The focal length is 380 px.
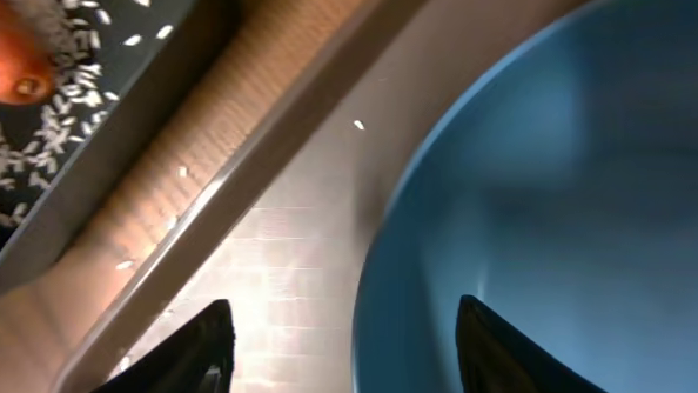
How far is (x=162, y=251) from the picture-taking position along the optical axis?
0.160 meters

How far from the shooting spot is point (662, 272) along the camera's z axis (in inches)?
5.42

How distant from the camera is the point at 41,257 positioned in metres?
0.157

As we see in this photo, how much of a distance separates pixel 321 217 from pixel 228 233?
40 millimetres

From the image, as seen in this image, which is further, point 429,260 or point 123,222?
point 123,222

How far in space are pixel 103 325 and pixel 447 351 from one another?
148 millimetres

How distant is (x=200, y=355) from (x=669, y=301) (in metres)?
0.158

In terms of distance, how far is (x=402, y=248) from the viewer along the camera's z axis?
140 mm

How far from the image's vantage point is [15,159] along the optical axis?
167mm

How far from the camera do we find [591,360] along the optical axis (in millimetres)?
143

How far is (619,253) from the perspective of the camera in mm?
138

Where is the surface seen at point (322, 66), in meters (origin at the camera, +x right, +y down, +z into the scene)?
(-0.010, -0.050, 0.145)

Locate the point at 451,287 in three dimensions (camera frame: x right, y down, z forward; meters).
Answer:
(0.039, 0.034, 0.145)

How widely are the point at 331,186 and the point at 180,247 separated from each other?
70 millimetres

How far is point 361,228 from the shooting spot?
149 millimetres

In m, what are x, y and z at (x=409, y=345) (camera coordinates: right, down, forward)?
(0.022, 0.055, 0.142)

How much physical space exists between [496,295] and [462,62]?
0.088m

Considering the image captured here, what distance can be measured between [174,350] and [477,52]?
0.132 metres

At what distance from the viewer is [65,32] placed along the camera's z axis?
0.516ft

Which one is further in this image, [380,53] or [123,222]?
[123,222]
